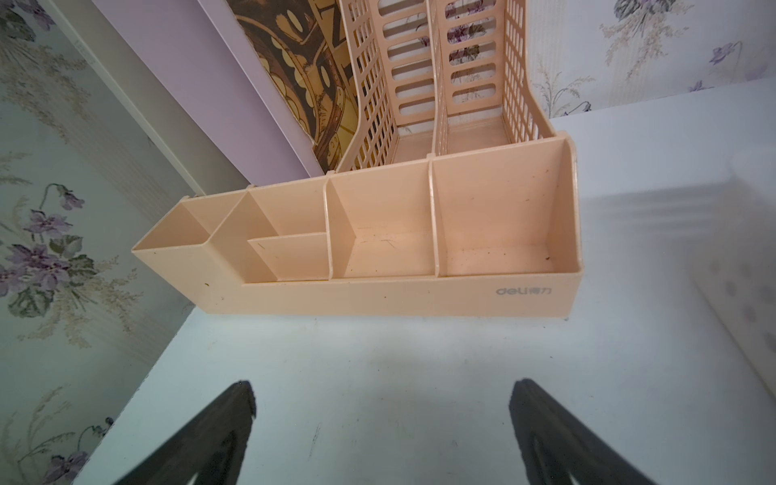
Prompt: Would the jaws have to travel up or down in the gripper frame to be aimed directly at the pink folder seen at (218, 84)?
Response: up

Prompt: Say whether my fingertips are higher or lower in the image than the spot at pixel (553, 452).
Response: higher

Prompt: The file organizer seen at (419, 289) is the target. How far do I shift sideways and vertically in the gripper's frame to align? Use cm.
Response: right: 2.5; down: 2.4

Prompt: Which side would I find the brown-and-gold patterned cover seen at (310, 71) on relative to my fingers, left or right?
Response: left

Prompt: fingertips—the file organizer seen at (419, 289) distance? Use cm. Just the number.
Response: 9.5

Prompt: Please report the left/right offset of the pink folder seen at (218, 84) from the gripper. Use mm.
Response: left: 116

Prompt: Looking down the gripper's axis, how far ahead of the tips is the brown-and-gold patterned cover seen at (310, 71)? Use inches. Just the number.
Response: 9.0

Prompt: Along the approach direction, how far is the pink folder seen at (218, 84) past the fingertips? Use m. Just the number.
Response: 0.155

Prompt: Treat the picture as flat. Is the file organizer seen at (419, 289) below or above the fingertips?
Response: above

